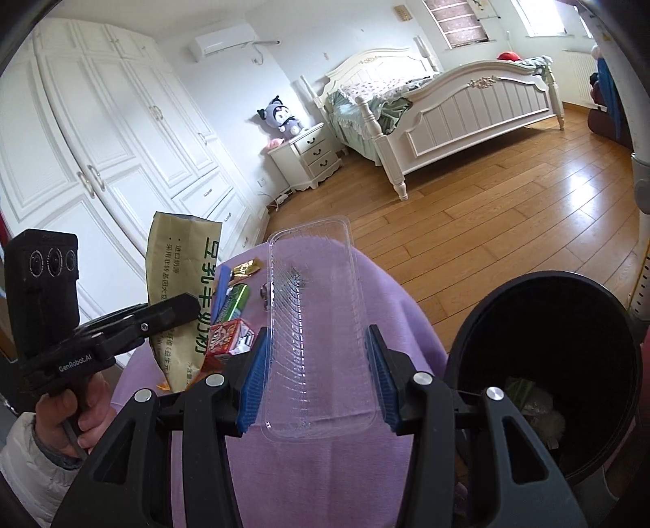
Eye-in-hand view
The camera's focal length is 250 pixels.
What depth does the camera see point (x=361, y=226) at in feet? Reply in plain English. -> The estimated depth of point (x=361, y=226) from the camera is 5 ft.
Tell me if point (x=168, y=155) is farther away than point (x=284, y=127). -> No
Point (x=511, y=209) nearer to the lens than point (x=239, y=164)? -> Yes
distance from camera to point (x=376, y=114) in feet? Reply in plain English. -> Point (x=376, y=114) is at a depth of 4 ft.
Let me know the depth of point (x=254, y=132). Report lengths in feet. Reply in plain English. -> In this image, the depth of point (x=254, y=132) is roughly 8 ft.
